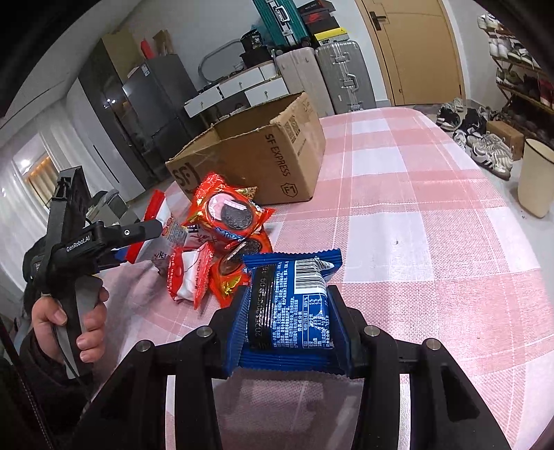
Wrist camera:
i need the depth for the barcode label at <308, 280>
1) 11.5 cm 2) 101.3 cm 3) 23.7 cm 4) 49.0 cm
1) 11.5 cm
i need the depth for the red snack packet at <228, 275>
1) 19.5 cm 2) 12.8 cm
1) 19.5 cm
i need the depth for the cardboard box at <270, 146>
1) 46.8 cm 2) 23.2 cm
2) 23.2 cm
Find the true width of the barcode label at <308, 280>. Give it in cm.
1.6 cm
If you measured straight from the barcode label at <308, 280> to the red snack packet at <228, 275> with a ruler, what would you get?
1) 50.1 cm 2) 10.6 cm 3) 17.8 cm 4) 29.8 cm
2) 10.6 cm
